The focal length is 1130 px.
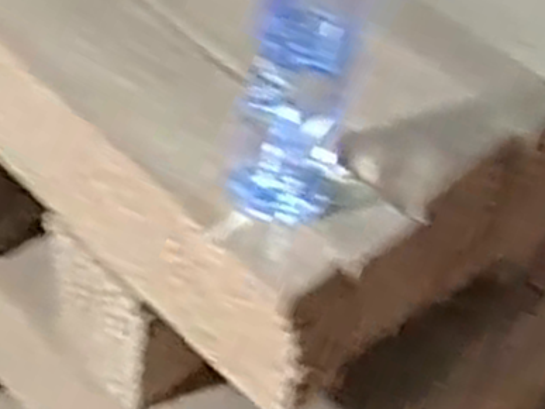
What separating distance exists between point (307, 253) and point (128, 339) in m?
0.248

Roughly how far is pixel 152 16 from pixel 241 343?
25.6cm

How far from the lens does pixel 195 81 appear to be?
81.2 cm

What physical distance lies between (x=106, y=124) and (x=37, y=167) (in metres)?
0.130

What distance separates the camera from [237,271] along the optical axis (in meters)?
0.728

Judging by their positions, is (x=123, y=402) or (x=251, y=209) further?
(x=123, y=402)

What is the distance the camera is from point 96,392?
1.004 metres

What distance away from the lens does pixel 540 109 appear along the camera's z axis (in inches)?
33.00

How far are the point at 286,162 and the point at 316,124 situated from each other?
0.035 metres

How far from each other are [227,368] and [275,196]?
0.505 ft

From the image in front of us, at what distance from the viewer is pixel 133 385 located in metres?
0.942

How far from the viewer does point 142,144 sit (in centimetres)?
76.8

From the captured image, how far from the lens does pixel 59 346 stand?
3.330 ft

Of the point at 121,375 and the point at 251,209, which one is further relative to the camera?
the point at 121,375

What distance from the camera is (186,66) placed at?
817 millimetres

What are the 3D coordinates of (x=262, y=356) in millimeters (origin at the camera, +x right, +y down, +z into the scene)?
(-8, 101, 770)

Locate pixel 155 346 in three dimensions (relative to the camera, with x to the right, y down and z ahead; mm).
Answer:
(-94, 113, 906)

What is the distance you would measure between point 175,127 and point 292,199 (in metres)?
0.107

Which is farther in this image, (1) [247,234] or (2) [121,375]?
(2) [121,375]

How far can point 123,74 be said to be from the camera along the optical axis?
805mm

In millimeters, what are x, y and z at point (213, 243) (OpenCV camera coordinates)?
(-38, 24, 721)
